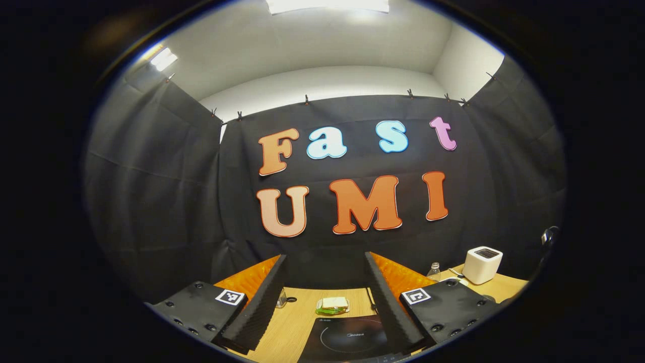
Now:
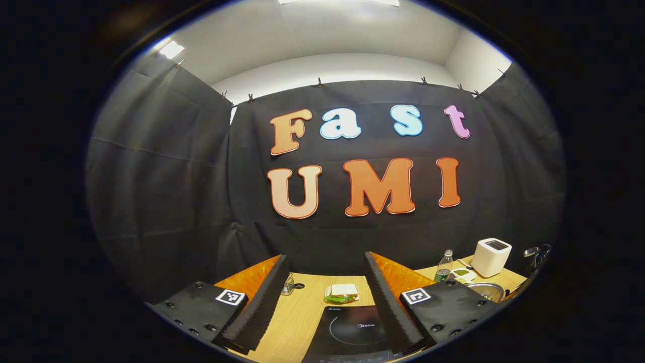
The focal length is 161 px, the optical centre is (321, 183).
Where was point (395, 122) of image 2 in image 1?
[380, 139]
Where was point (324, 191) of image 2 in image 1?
[311, 210]
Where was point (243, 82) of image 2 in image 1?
[232, 98]
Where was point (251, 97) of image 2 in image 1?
[240, 114]
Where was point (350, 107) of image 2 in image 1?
[336, 125]
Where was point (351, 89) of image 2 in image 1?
[338, 106]
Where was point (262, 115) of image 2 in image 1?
[251, 134]
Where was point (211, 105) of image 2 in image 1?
[201, 123]
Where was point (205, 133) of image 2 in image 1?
[195, 152]
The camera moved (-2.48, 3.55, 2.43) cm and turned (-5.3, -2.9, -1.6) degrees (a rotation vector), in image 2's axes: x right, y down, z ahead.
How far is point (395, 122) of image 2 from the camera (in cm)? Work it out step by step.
Same point in image 1: (380, 139)
Lens distortion: too large to triangulate
Depth ~ 76.1 cm
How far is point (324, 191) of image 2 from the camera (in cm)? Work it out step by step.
Same point in image 1: (311, 210)
Lens distortion: small
With the camera's turn undone = (311, 210) rotated by (5.3, 2.9, 1.6) degrees = (319, 195)
Disparity in x = 319 - 324 = -5 px, too small to triangulate
Depth ~ 81.3 cm
